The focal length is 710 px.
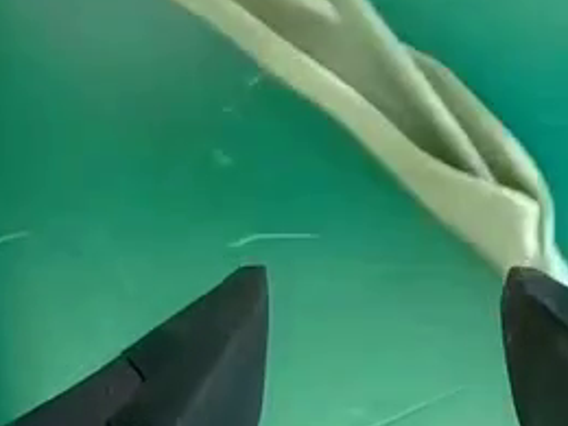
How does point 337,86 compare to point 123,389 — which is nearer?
point 123,389

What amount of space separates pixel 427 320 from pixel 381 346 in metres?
0.011

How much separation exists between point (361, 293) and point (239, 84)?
0.151 ft

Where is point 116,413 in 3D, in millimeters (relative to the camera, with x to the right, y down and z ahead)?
(-14, 17, 62)

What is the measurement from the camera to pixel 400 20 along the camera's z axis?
0.118m

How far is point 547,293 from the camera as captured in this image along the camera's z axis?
0.289ft

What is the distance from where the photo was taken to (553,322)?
0.082 meters

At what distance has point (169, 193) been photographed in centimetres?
13.5

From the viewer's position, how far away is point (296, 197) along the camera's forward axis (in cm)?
13.2

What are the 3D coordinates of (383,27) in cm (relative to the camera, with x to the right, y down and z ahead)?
(1.6, -3.1, 11.5)

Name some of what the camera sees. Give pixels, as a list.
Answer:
- leaf [536, 256]

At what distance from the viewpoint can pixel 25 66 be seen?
12.9 centimetres

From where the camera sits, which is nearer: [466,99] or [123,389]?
[123,389]

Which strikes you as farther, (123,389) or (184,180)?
(184,180)

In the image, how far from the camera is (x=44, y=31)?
126mm

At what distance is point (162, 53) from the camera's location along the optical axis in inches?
4.92

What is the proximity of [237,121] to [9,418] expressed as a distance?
0.280 ft
